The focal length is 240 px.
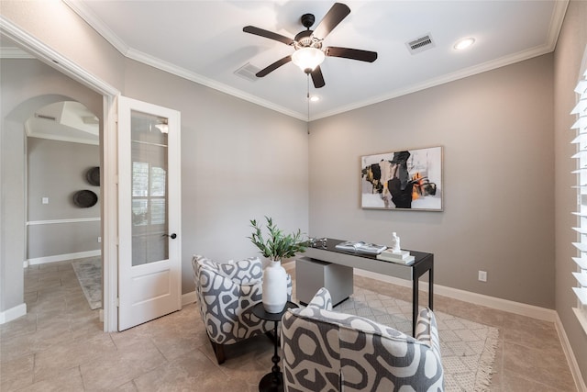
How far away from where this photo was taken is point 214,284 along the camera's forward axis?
189cm

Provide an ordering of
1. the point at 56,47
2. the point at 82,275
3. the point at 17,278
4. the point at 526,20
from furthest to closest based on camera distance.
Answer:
1. the point at 82,275
2. the point at 17,278
3. the point at 526,20
4. the point at 56,47

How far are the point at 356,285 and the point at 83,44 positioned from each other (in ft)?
13.5

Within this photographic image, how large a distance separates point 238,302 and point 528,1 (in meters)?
3.40

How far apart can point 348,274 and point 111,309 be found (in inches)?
103

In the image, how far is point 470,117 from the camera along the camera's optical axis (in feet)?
9.79

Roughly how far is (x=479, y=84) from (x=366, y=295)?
3.01 m

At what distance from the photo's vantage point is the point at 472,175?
2969 millimetres

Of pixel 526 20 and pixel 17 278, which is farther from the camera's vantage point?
pixel 17 278

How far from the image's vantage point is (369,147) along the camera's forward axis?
389 centimetres

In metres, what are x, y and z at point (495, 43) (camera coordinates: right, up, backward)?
(2.10, 1.58, -2.47)

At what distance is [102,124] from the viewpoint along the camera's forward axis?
2.55 m

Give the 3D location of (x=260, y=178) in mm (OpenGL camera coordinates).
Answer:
(-539, 289, -3938)

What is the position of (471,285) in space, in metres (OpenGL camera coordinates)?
(2.24, -1.11, -2.98)

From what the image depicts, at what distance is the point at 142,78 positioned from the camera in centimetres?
271

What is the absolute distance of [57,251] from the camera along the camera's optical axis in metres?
5.09

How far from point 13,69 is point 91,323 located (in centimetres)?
282

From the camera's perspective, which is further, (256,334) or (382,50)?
(382,50)

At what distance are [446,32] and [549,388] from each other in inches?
119

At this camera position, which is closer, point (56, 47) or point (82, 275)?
point (56, 47)

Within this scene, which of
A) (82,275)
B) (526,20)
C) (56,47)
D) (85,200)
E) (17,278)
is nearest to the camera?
(56,47)

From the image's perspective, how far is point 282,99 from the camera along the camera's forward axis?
3895 mm

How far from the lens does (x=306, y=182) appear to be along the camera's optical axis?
4727 mm
